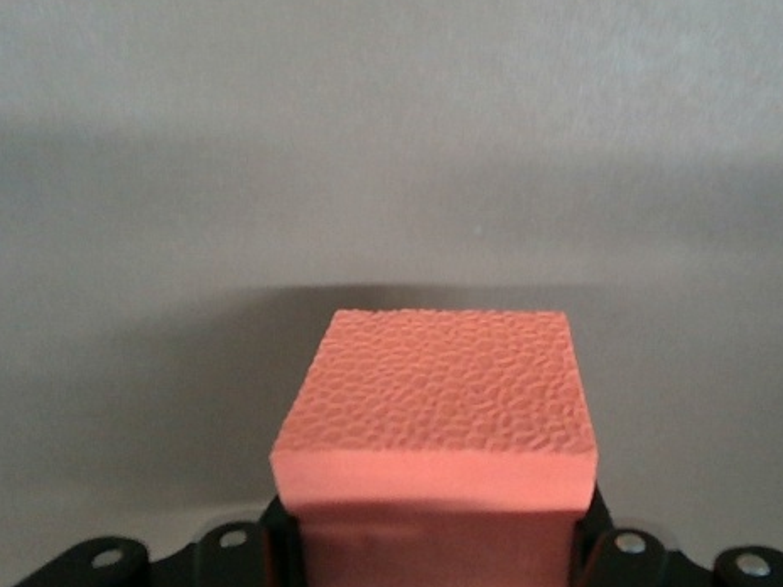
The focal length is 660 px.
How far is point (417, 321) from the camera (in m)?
0.17
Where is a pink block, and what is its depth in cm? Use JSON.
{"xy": [436, 457], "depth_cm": 11.8}
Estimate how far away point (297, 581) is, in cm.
12.7
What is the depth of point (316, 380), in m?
0.14
